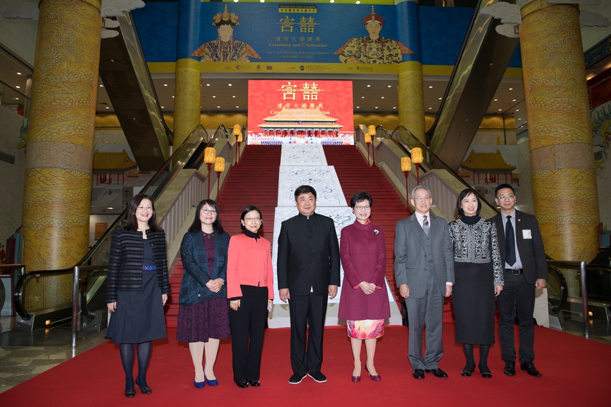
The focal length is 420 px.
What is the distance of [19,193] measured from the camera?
48.9 ft

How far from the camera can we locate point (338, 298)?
628cm

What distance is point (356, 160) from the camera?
46.0 ft

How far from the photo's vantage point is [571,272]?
5867mm

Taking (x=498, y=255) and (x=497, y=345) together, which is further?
(x=497, y=345)

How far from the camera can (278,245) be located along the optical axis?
3547 mm

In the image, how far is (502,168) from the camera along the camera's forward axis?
69.8ft

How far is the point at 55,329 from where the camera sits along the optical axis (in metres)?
6.03

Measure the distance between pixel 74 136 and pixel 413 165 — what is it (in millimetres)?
7871

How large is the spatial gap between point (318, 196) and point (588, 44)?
12.8m

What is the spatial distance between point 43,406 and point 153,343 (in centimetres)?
194

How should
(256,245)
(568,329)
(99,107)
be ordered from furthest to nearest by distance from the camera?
(99,107) > (568,329) > (256,245)

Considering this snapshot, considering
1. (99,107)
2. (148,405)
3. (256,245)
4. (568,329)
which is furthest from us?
(99,107)

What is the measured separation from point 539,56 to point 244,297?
313 inches

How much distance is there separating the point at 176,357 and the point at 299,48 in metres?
17.2

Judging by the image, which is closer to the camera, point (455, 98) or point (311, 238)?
point (311, 238)

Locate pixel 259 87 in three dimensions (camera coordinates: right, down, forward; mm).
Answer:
(-2105, -5295, 19203)

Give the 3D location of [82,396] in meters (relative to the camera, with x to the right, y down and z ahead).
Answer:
(-1.64, 1.42, 3.10)

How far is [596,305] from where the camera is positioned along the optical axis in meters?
6.07

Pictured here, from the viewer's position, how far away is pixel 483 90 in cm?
1462

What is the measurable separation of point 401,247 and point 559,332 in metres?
2.96

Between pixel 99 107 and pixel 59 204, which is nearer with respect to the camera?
pixel 59 204

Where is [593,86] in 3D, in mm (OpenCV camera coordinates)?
(10394, -4222, 15234)
